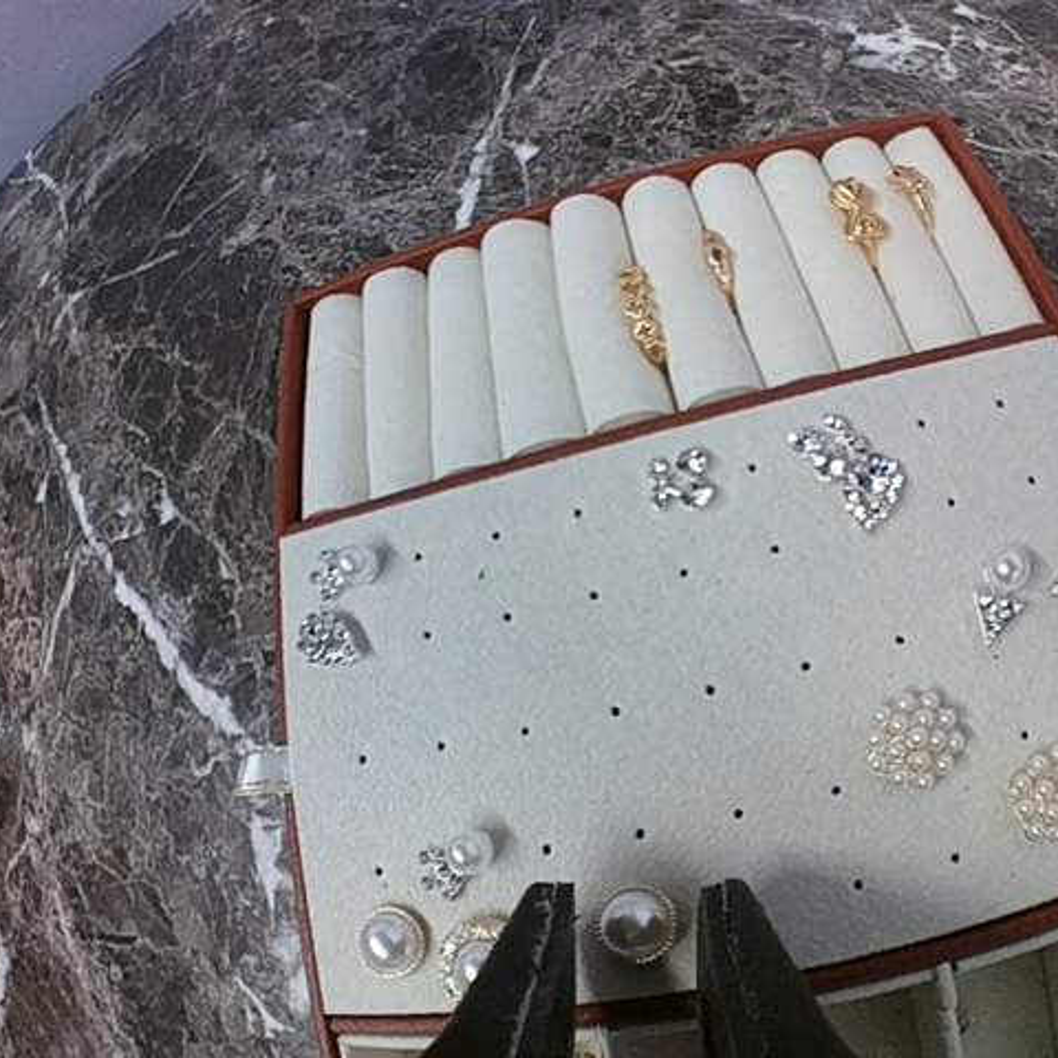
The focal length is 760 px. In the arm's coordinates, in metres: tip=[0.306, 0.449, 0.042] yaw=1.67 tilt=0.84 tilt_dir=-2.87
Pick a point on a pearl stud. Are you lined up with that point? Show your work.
Pearl stud: pixel (633, 922)
Where the gripper would land if lowered straight down: (645, 909)
Error right in the picture ~ -0.001 m
Error up in the picture ~ -0.002 m
Picture right, in the arm's axes = (cos(yaw), sin(yaw)) = (cos(1.67), sin(1.67)) = (-0.099, 0.995)
Picture up, in the arm's axes = (-sin(yaw), cos(yaw)) = (-0.995, -0.099)
Move = error right * picture right + error up * picture up = -0.001 * (-0.099, 0.995) + (-0.002) * (-0.995, -0.099) = (0.002, -0.001) m
New position = tip + move = (0.306, 0.449) + (0.002, -0.001) = (0.308, 0.448) m
Length of the move = sqrt(0.002**2 + (-0.001)**2) = 0.002 m
Lined up (within 0.02 m)? 0.002 < 0.02, so yes
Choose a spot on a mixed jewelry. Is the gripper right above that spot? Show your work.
Mixed jewelry: pixel (915, 737)
Where the gripper would land if lowered straight down: (645, 909)
Error right in the picture ~ 0.038 m
Error up in the picture ~ 0.022 m
Picture right, in the arm's axes = (cos(yaw), sin(yaw)) = (cos(1.67), sin(1.67)) = (-0.099, 0.995)
Picture up, in the arm's axes = (-sin(yaw), cos(yaw)) = (-0.995, -0.099)
Move = error right * picture right + error up * picture up = 0.038 * (-0.099, 0.995) + 0.022 * (-0.995, -0.099) = (-0.026, 0.036) m
New position = tip + move = (0.306, 0.449) + (-0.026, 0.036) = (0.280, 0.485) m
Length of the move = sqrt((-0.026)**2 + 0.036**2) = 0.044 m
Lined up (within 0.02 m)? 0.044 >= 0.02, so no
